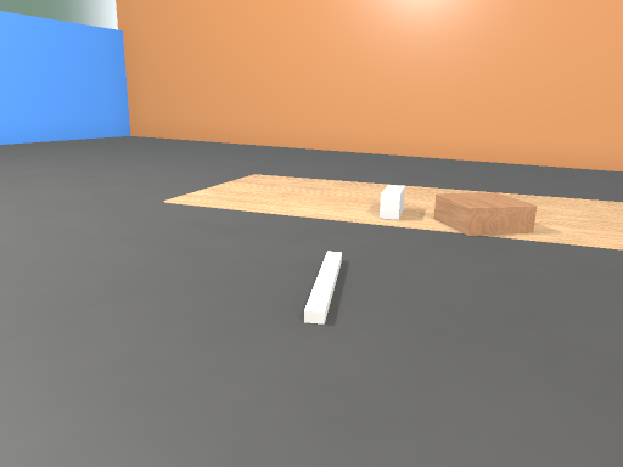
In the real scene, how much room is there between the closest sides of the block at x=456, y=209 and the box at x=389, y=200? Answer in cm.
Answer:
3.6 cm.
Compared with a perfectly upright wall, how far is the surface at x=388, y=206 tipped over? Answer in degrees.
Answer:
0°.
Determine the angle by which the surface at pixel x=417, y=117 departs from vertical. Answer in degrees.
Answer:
0°.
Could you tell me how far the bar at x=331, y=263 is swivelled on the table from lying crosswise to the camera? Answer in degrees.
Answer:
82°.
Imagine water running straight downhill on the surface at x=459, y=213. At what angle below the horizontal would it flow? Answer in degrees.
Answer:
90°.
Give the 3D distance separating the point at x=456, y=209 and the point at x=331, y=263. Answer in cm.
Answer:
18.6 cm.
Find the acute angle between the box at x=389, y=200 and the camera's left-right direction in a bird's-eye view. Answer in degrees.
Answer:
74°.
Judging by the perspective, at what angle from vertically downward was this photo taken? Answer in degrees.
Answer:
75°.
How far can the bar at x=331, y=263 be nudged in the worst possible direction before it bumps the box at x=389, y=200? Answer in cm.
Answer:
15.2 cm.
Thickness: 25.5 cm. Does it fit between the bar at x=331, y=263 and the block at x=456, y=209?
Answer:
No.
